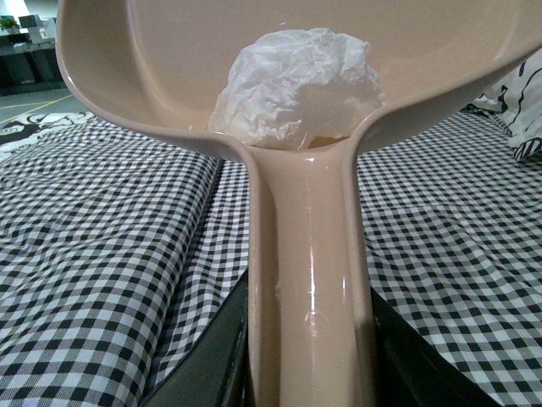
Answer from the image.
Q: Which one is closer to the lens, the point at (518, 209) or the dustpan seen at (152, 76), in this image?
A: Pretty sure it's the dustpan seen at (152, 76).
Q: What is the distance between the camera and the point at (499, 145)?
A: The point at (499, 145) sits about 0.779 metres away.
Q: The point at (455, 322) further away than the point at (240, 262)? Write 1 for yes and 0 for no.
A: 0
Q: Distance, the point at (240, 262) to the dustpan seen at (152, 76)?
A: They're about 0.350 metres apart.
